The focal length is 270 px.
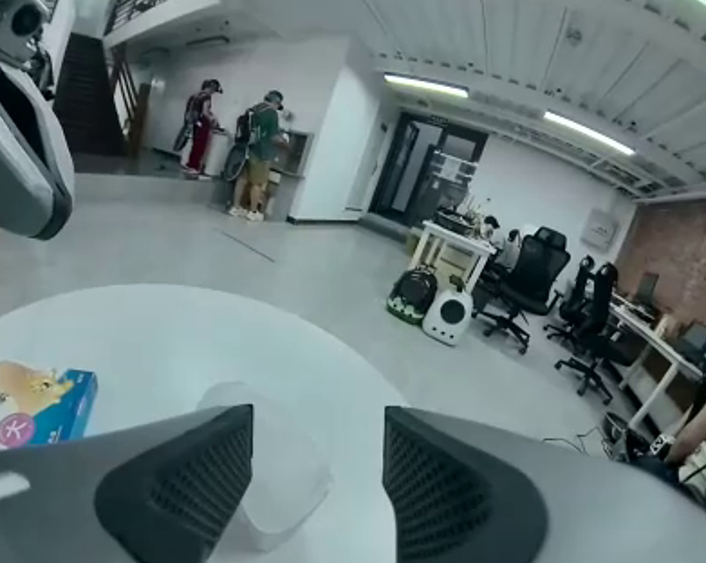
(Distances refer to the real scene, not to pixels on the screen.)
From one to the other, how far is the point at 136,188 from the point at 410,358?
3289mm

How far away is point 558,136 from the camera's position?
10.564 ft

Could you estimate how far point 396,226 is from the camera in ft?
17.22

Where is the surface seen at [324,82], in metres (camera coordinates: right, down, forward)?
(-0.327, -2.610, 3.088)

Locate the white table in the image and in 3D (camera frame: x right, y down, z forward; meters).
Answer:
(112, 338), at (-0.273, 0.067, 0.242)

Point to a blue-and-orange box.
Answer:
(20,403)

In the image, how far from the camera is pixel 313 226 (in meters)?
4.03

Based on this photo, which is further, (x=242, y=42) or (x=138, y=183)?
(x=242, y=42)

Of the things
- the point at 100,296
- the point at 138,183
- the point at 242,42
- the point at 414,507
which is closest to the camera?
the point at 414,507

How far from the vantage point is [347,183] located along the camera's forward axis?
4.34 meters

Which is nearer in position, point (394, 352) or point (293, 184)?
point (394, 352)

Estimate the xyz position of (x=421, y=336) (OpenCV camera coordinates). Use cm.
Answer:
(50.3, 40.0, 196.7)

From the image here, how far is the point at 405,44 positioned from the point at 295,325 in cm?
397.3

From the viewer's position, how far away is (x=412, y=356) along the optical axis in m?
1.69

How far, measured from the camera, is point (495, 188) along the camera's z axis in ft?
14.79

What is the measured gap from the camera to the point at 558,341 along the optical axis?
119.87 inches

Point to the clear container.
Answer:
(278, 479)

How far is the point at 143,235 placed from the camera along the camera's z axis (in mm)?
1857

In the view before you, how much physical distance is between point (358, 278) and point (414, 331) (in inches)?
32.42

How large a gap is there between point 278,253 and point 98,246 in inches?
59.76
